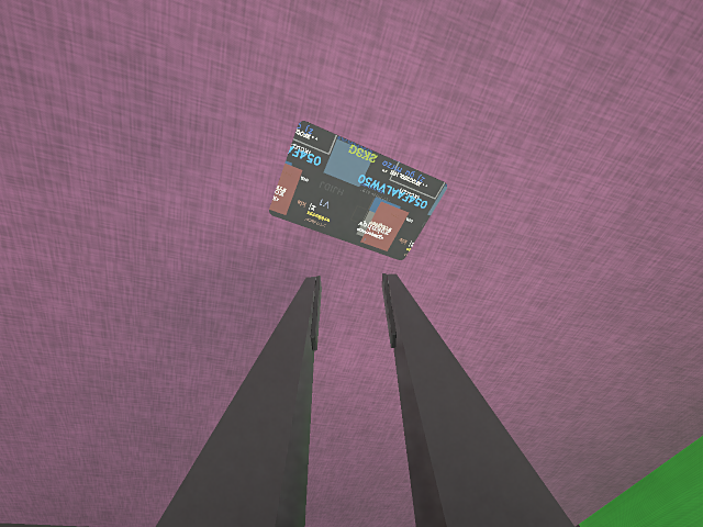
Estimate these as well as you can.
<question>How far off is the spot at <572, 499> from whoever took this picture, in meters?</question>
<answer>0.422 meters, roughly.</answer>
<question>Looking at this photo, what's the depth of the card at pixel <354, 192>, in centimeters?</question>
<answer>The card at pixel <354, 192> sits about 19.1 centimeters away.</answer>
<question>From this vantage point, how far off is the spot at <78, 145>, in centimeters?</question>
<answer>Roughly 16.9 centimeters.</answer>
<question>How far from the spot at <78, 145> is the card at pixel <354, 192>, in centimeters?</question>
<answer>13.6 centimeters or so.</answer>
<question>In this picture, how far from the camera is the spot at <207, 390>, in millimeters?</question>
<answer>It's roughly 272 millimeters from the lens.</answer>
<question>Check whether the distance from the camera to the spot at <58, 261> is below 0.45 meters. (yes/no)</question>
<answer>Yes</answer>
